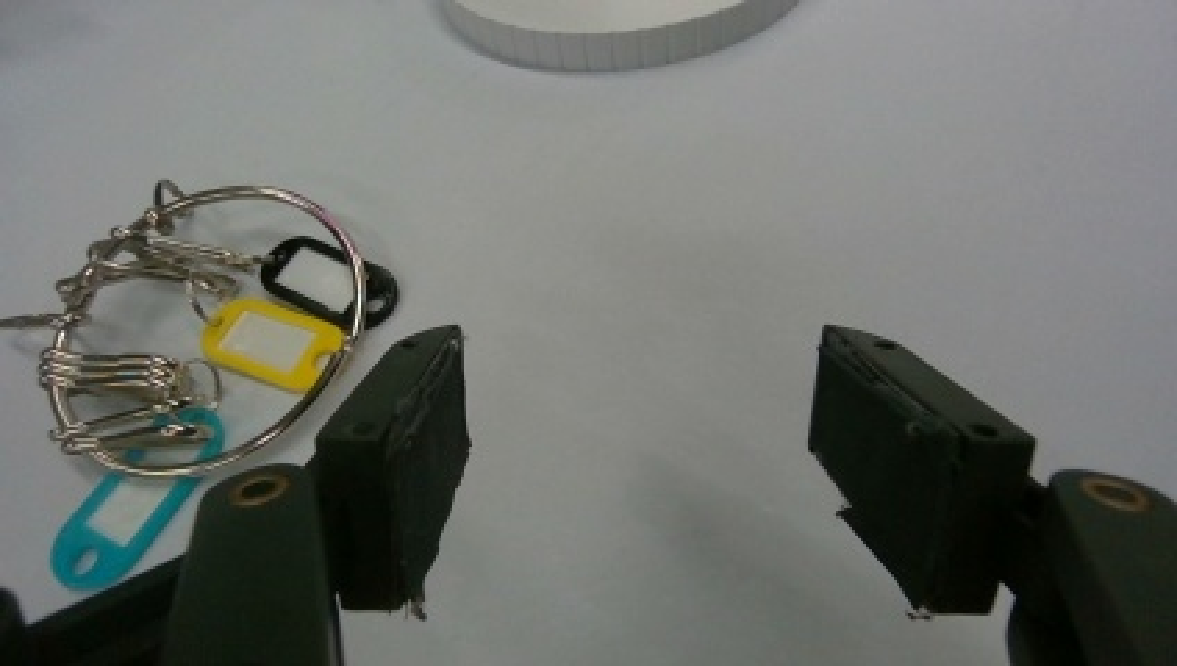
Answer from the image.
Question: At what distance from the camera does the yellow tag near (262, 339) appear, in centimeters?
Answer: It's 17.5 centimeters away.

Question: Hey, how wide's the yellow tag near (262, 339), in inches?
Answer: Just about 0.9 inches.

